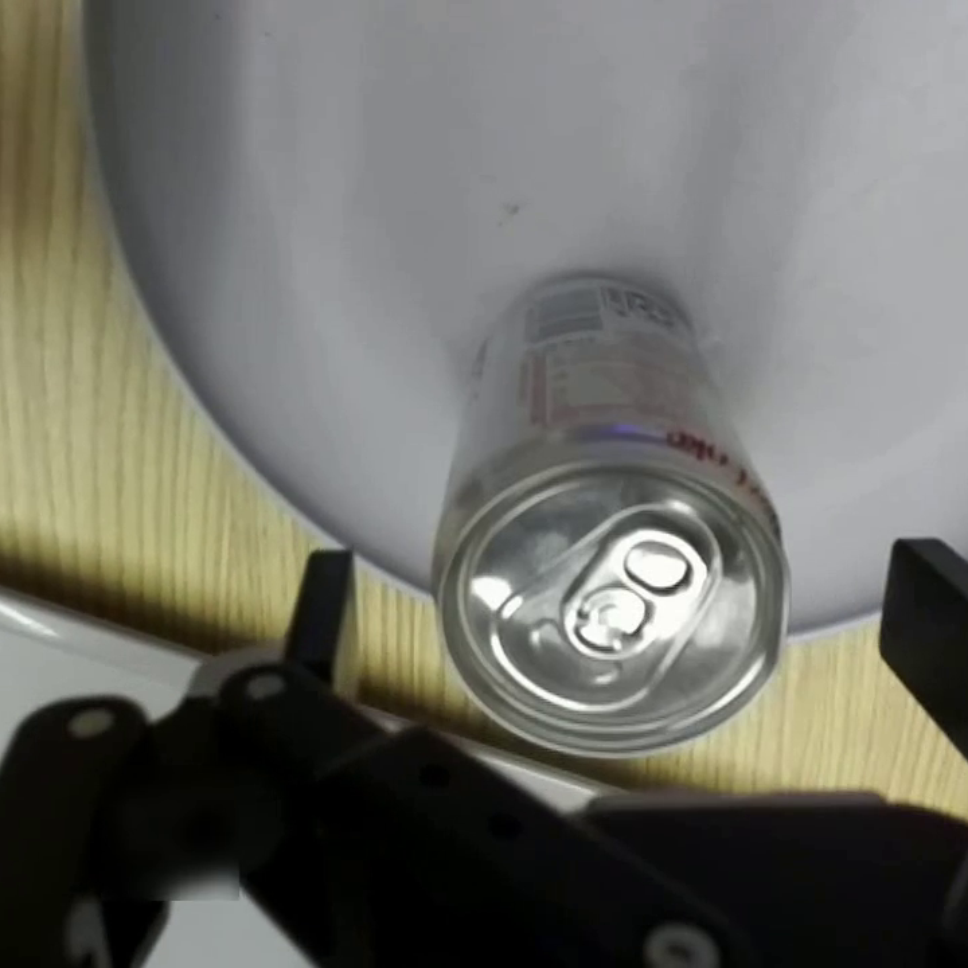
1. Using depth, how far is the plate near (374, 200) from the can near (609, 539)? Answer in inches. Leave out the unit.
4.6
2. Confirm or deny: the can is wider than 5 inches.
No
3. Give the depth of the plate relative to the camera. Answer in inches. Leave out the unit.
9.0
